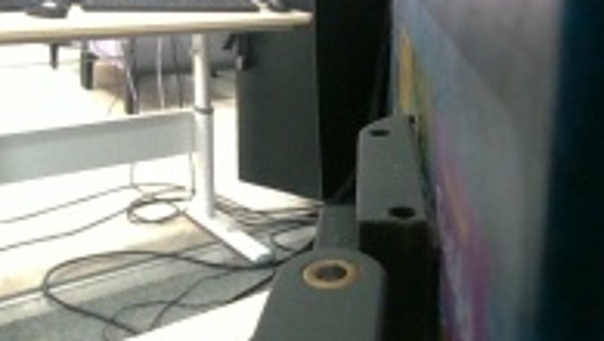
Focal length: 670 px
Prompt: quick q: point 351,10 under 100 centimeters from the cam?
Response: no

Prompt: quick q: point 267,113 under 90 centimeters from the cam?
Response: no

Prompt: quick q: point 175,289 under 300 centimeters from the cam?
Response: yes

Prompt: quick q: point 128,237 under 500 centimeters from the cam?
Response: yes

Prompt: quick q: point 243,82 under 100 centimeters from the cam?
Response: no

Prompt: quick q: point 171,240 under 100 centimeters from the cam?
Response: no

